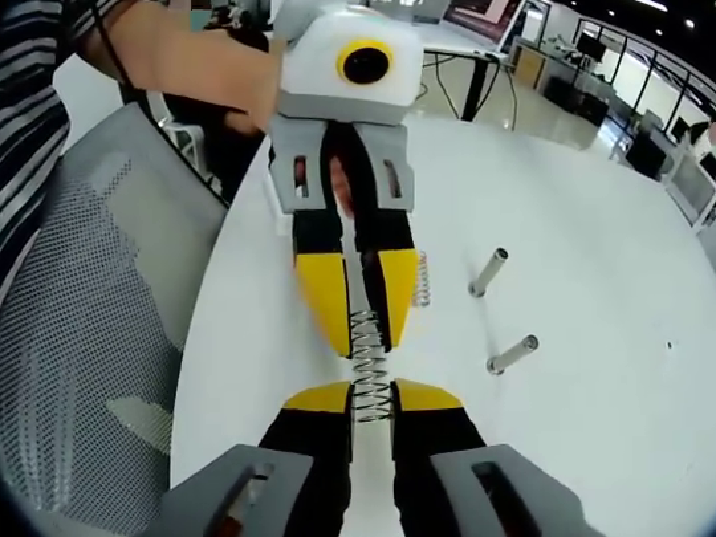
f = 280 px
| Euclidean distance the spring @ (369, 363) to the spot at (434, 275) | 0.16 meters |
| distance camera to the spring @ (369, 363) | 0.12 meters |
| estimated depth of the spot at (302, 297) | 0.24 meters |
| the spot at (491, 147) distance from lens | 0.42 meters |
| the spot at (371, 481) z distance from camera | 0.15 meters |
